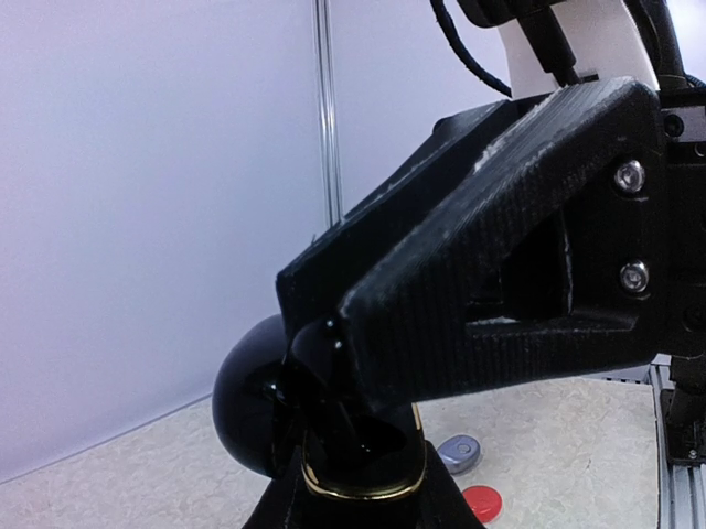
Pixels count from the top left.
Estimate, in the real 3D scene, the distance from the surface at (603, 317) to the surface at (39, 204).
about 25.1 inches
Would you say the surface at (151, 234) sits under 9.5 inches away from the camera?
no
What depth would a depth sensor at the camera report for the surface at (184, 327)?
about 25.7 inches
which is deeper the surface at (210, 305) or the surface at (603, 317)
the surface at (210, 305)
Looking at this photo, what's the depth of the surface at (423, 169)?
about 3.0 inches
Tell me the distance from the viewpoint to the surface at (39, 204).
about 17.1 inches
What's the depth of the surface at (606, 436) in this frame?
about 16.8 inches
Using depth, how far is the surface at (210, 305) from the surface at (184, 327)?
about 2.7 inches
